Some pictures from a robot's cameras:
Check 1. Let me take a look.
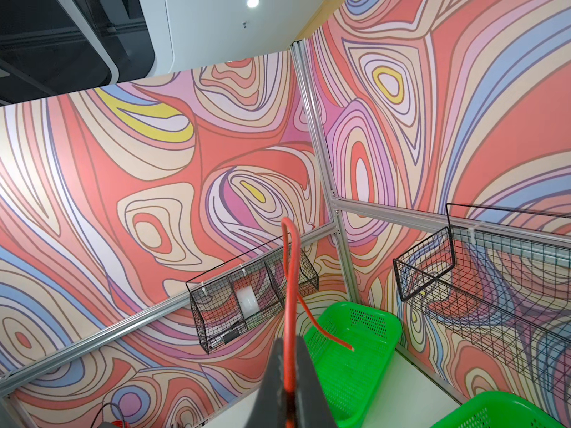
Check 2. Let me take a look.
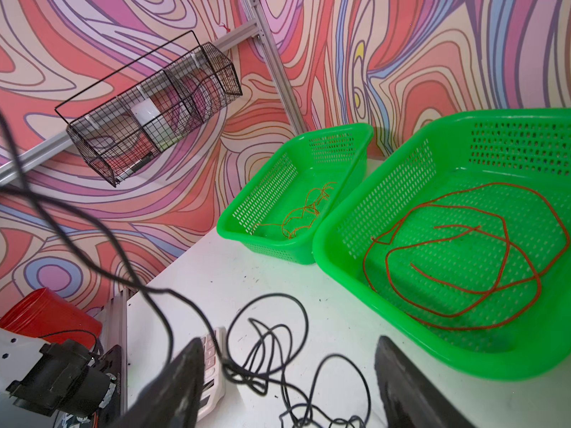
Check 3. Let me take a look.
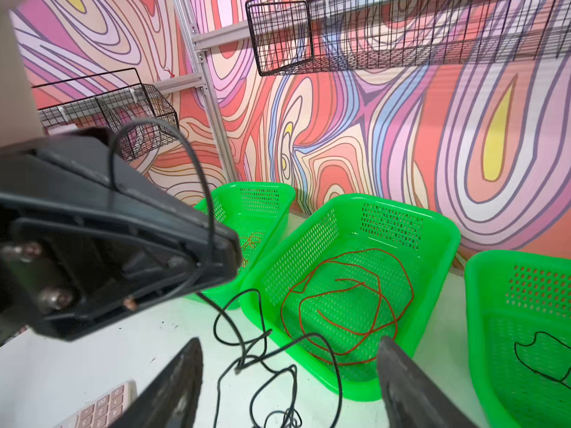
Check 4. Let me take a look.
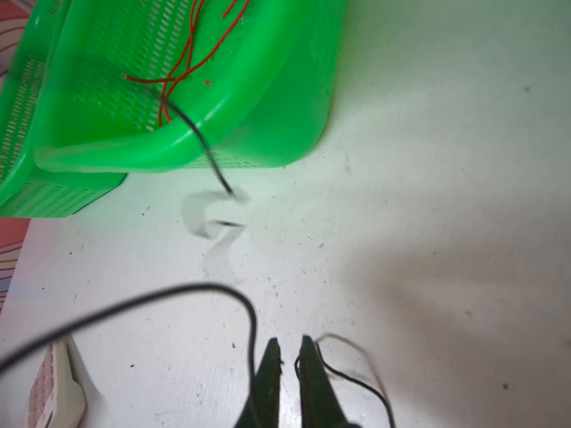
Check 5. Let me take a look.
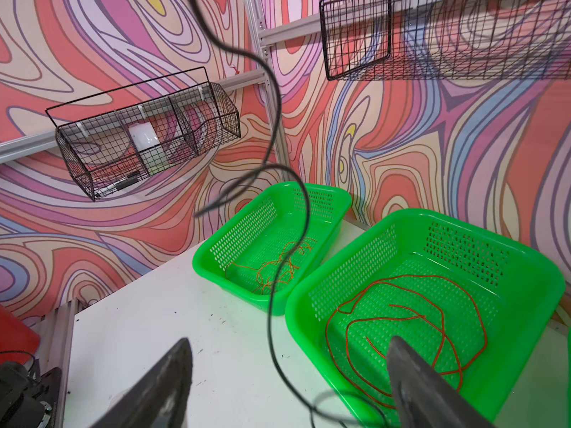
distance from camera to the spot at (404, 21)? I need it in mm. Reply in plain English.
I'd estimate 413 mm.
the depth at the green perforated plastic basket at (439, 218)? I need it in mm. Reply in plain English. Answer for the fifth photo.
About 489 mm.
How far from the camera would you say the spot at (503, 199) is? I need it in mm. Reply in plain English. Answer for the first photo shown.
I'd say 417 mm.
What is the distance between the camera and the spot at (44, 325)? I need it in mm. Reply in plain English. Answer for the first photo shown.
The camera is 622 mm from the spot at (44, 325).
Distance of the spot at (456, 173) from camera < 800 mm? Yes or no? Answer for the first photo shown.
yes
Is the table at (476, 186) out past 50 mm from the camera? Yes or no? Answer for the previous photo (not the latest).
yes
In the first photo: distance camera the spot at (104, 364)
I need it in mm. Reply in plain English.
Close to 685 mm.
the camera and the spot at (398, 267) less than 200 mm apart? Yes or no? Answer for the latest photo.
no
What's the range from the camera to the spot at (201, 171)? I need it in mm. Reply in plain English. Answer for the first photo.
It's 708 mm away.
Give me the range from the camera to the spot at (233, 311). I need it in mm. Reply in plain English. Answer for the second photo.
It's 466 mm away.
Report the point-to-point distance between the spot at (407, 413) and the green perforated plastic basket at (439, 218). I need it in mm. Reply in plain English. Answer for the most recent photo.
It comes to 493 mm.
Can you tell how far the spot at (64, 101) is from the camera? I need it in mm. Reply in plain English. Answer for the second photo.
Estimated at 514 mm.
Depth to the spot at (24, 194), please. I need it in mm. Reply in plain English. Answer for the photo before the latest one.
About 254 mm from the camera.
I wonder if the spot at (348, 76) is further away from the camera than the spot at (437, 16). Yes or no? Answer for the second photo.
yes
